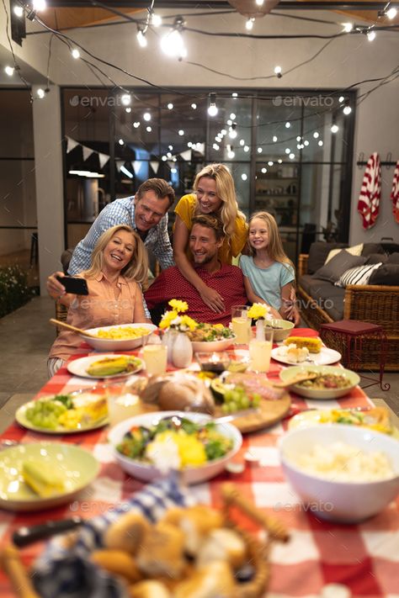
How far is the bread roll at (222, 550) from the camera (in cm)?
67.0
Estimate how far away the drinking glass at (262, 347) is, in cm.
181.1
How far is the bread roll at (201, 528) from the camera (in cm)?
67.7
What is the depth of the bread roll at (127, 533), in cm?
67.6
